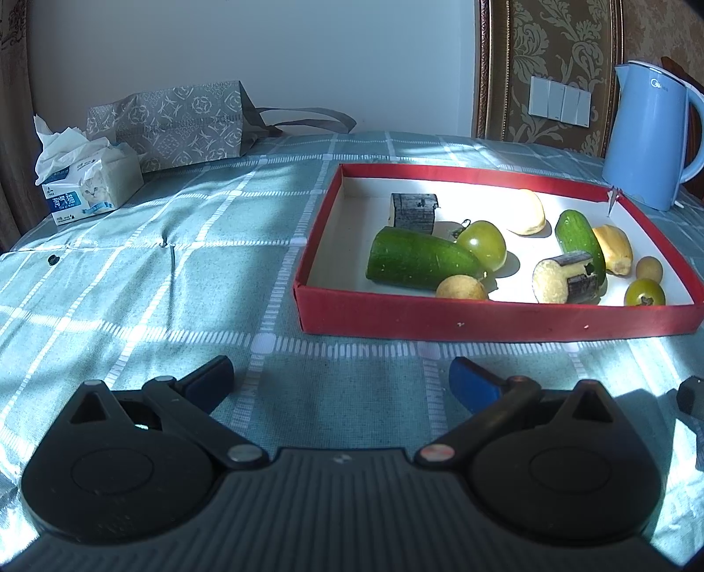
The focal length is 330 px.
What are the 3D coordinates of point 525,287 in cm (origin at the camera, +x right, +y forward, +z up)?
(12.5, 19.8, -0.6)

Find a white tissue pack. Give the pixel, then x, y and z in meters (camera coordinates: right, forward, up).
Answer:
(88, 185), at (-0.326, 0.315, 0.120)

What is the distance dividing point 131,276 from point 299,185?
205mm

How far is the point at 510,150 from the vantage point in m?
0.496

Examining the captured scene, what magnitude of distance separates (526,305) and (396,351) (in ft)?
0.233

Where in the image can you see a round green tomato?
(482, 244)

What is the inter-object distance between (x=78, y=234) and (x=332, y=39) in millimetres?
591

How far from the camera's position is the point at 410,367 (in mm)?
158

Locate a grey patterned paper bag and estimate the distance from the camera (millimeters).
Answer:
(171, 126), 409 millimeters

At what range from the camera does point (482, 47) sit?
0.480m

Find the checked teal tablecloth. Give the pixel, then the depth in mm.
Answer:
(132,282), 221 mm

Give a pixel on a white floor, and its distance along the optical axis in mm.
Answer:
(513, 282), 203 mm

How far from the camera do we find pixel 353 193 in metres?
0.306

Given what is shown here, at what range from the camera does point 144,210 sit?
33.5 cm

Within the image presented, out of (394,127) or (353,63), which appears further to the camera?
(394,127)

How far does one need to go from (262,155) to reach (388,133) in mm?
225

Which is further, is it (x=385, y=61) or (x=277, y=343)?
(x=385, y=61)

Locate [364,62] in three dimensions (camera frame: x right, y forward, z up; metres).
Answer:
(0.047, 0.575, 0.450)

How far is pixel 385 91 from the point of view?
607 mm

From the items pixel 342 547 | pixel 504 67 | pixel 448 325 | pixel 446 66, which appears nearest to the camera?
pixel 342 547

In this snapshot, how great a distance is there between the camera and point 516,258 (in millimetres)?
224

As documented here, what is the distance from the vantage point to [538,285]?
0.175 meters

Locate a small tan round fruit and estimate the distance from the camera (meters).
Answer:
[460, 288], 0.159 meters
